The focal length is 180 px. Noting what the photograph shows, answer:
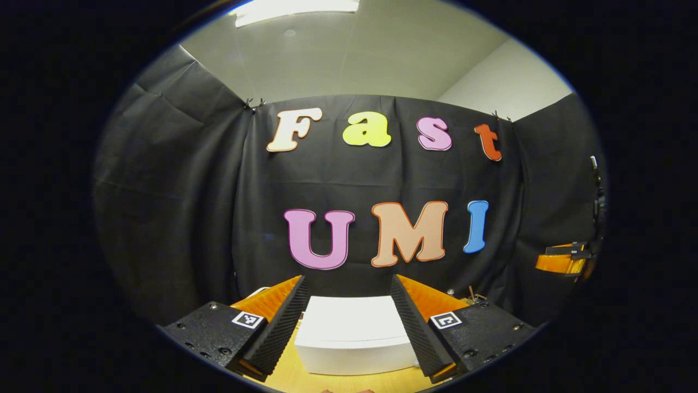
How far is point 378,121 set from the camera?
756 mm

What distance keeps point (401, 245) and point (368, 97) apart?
879mm

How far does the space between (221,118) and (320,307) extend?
1.01m

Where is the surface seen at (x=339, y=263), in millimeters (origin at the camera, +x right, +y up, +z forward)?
(-31, -286, 649)

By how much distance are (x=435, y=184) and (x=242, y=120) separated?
1102 millimetres

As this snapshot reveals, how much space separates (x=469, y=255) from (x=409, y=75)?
220.6 cm

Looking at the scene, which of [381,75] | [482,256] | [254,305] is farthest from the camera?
[381,75]

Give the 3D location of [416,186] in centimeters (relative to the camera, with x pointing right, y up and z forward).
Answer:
(28.8, 6.0, 67.9)

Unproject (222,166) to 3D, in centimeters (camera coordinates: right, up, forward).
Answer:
(-60.0, 18.4, 67.1)

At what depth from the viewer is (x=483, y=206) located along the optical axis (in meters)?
0.65

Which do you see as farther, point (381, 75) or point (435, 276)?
point (381, 75)

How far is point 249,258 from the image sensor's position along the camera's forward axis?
2.267 ft

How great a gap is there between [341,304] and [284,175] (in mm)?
626

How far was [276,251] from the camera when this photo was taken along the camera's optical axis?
0.69 meters

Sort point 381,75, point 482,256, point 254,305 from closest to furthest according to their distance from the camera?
point 254,305, point 482,256, point 381,75

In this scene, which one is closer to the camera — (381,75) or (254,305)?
(254,305)

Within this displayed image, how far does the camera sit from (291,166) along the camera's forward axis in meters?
0.75

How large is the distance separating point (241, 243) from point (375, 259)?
617 millimetres

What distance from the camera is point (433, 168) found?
68.8 centimetres

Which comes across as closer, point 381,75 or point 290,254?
point 290,254

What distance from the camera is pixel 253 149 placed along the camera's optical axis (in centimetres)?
79.9

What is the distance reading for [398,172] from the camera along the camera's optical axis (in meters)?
0.69

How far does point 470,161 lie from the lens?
0.68 m
